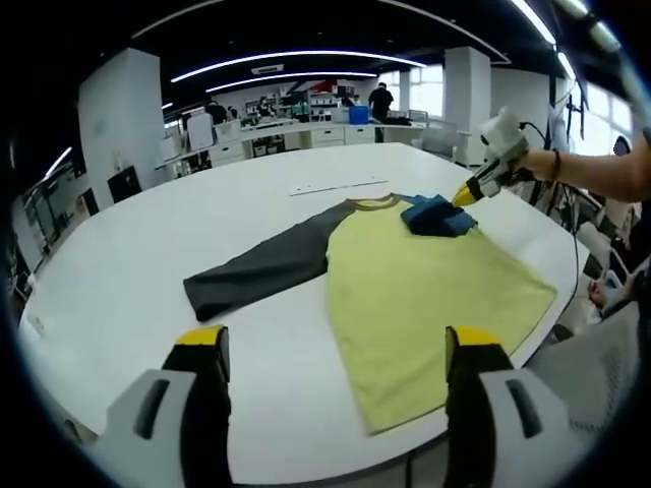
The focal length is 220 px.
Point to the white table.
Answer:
[122,264]

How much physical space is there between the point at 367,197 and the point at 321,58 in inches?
244.00

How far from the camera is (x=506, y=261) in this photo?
29.8cm

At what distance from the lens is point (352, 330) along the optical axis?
0.761 feet

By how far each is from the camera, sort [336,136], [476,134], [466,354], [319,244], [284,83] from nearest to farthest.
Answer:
1. [466,354]
2. [319,244]
3. [336,136]
4. [476,134]
5. [284,83]

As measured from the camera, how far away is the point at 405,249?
0.344 meters

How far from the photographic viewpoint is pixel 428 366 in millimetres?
184

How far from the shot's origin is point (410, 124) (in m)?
2.538

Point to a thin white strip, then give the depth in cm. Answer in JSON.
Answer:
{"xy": [337, 186], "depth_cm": 59.7}

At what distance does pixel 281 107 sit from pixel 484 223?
6065 mm

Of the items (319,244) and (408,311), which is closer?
(408,311)

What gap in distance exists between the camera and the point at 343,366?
0.197 m

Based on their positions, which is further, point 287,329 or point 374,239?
point 374,239

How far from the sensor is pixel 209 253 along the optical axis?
36.4 centimetres

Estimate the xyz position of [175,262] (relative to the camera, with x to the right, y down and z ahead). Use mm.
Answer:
(-321, 46, 343)

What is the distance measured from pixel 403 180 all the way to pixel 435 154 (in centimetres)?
232.6

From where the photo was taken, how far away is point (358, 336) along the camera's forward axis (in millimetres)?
226

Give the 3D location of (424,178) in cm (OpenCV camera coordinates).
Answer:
(29.8, -20.4, 65.2)

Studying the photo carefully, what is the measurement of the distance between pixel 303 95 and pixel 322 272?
621.5 centimetres
